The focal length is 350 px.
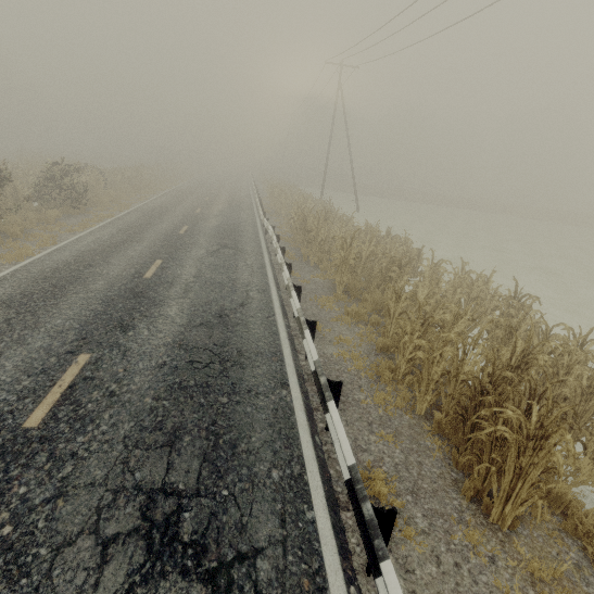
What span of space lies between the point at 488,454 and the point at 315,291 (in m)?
7.37

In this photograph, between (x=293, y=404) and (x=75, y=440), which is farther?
(x=293, y=404)

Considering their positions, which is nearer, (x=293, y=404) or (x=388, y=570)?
(x=388, y=570)

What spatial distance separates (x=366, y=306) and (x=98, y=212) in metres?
16.5

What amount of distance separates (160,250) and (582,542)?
12673 mm

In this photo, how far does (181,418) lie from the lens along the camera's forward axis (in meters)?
5.09

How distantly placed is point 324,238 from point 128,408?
1105 cm

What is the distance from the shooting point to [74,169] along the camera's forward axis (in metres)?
17.9

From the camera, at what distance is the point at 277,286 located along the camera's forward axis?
11020 mm

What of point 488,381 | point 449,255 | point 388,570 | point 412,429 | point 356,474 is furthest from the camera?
point 449,255

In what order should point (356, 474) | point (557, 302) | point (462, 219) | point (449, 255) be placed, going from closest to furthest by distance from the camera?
point (356, 474) < point (557, 302) < point (449, 255) < point (462, 219)

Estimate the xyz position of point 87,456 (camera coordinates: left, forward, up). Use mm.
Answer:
(2524, 4305, -1916)

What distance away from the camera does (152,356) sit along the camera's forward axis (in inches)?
252

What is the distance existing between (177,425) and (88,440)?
3.51ft

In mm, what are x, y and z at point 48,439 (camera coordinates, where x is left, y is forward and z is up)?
(3110, 4468, -1771)

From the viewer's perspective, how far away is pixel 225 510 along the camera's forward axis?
154 inches

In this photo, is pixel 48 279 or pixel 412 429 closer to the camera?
pixel 412 429

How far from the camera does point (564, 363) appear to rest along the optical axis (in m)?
6.66

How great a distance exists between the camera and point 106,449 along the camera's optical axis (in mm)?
4438

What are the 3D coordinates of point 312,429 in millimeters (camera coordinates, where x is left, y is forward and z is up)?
(-235, 5350, -1999)
